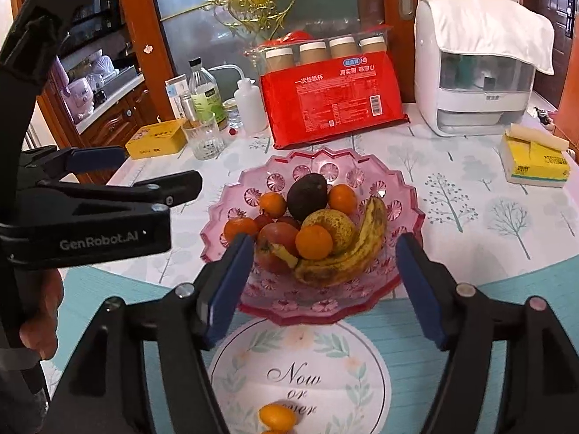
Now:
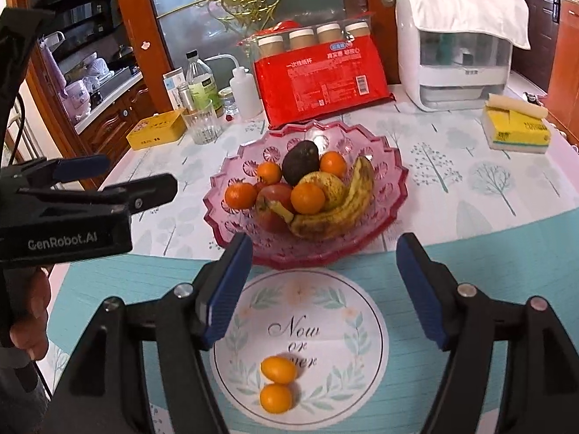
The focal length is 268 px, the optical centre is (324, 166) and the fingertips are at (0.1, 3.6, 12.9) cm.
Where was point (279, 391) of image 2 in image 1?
out of view
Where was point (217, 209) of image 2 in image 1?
[214, 245]
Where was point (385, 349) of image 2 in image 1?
[386, 401]
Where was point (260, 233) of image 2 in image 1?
[261, 273]
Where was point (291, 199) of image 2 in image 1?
[296, 243]
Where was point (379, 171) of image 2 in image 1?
[392, 211]
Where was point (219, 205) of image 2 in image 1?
[217, 240]
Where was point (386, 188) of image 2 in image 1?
[399, 232]
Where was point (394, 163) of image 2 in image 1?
[410, 205]
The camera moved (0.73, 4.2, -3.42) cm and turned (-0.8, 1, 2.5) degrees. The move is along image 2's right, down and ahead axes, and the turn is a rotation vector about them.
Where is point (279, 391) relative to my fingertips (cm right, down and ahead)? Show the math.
In image 1: out of view, so can't triangulate
Depth by eye ≈ 18.4 cm
Right of the camera ≈ -4.3 cm
Down from the camera ≈ 21.4 cm
Offset = (right, down, depth) − fingertips = (-4.3, 21.4, 18.4) − (0.1, 3.6, 12.9) = (-4.4, 17.8, 5.5) cm
If I closed now, would that point be between the fingertips? no
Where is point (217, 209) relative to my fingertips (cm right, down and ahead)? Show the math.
In image 1: (214, 245)
Lens distortion: too large to triangulate
Depth by eye ≈ 33.6 cm
Right of the camera ≈ -14.4 cm
Down from the camera ≈ 5.8 cm
Offset = (right, down, depth) − fingertips = (-14.4, 5.8, 33.6) − (0.1, 3.6, 12.9) = (-14.5, 2.2, 20.7) cm
If I closed now, would that point be between the fingertips? no
